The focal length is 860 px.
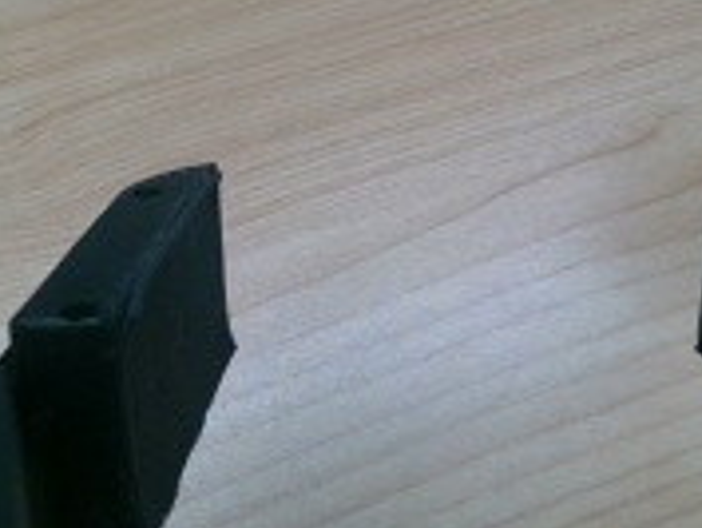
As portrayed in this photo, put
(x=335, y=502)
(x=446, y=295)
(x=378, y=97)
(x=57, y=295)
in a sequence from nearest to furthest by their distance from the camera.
(x=57, y=295)
(x=335, y=502)
(x=446, y=295)
(x=378, y=97)

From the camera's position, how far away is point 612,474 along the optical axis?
156 millimetres

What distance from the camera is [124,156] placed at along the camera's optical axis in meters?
0.188

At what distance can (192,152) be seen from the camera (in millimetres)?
190

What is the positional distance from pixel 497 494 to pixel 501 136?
8.0cm

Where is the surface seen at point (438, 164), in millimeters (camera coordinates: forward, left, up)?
(190, -19, 22)

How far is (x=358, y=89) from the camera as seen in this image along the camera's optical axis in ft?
0.658

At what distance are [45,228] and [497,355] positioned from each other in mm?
95

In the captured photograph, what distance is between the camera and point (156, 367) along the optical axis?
79 mm

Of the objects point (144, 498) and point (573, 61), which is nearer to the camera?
point (144, 498)

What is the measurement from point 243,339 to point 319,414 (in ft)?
0.069

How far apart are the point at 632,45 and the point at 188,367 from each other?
0.164 m

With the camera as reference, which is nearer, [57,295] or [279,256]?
[57,295]

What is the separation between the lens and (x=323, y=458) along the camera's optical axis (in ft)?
0.513

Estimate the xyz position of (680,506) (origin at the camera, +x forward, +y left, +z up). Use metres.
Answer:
(0.153, -0.058, -0.042)

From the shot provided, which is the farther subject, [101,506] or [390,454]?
[390,454]

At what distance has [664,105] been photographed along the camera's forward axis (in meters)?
0.201

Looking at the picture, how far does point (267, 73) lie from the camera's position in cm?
20.2

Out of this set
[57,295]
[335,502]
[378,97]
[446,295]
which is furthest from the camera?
[378,97]

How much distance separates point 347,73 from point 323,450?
0.091 meters

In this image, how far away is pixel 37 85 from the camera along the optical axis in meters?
0.198

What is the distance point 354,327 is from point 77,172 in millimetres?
70

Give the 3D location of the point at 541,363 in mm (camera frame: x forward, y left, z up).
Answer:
(166, -36, -19)
